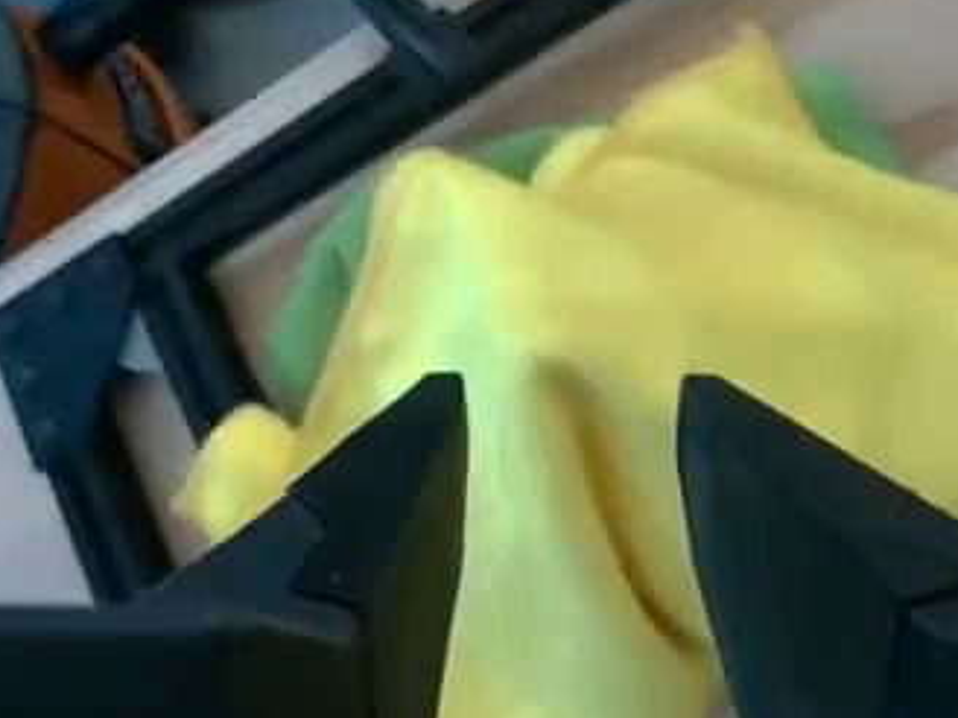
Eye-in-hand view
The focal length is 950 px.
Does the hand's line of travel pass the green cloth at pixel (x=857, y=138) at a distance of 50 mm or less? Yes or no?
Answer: No.
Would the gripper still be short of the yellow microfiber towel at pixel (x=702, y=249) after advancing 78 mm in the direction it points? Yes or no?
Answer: Yes.
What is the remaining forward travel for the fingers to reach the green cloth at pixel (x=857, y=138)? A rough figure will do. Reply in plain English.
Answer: I'd say 168 mm.
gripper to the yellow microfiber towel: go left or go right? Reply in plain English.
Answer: Pretty sure it's right.
